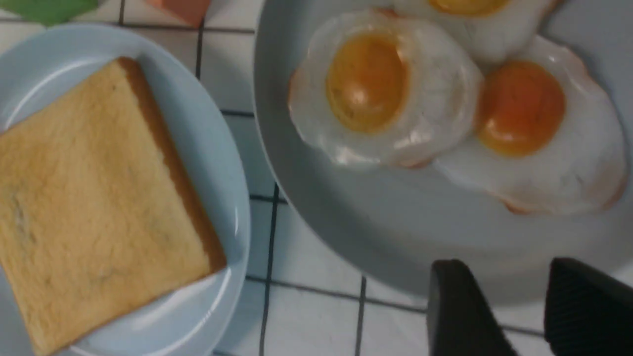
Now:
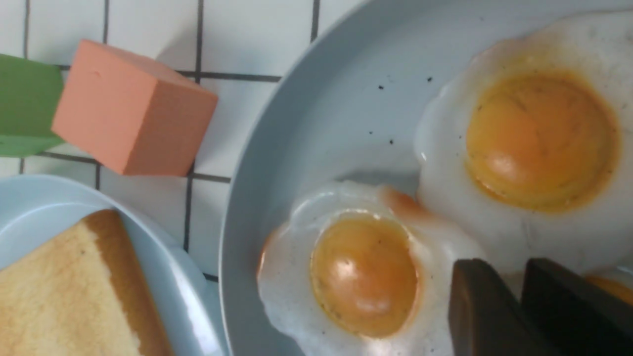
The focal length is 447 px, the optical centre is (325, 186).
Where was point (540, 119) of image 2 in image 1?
out of view
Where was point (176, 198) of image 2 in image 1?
[189, 49]
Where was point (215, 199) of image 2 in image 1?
[222, 47]
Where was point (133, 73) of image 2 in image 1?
out of view
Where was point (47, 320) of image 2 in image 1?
[80, 149]
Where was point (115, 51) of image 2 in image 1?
out of view
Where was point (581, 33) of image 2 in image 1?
out of view
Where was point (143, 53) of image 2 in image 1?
out of view
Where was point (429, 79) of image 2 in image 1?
out of view
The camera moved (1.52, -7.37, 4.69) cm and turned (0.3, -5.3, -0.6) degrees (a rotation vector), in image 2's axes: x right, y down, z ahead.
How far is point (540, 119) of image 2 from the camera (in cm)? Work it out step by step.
Same point in image 1: out of view, so can't triangulate
Depth by eye ≈ 12.8 cm
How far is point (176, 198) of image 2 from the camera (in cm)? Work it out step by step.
Same point in image 1: (189, 49)
Lens distortion: small
Without the rotation = (189, 49) rotated by (-0.3, 5.3, 0.6) degrees = (235, 54)
Shift in y = 54 - 198 = -144 px
Pixels from centre = 54 - 186 = -132 px
Depth = (focal length * move down - pixels from centre * move ahead) / shift = (447 * (-7.37) - (-132) * 4.69) / (-144) = (-3294.39 - (-619.08)) / (-144) = -2675.31 / (-144) = 18.6 cm
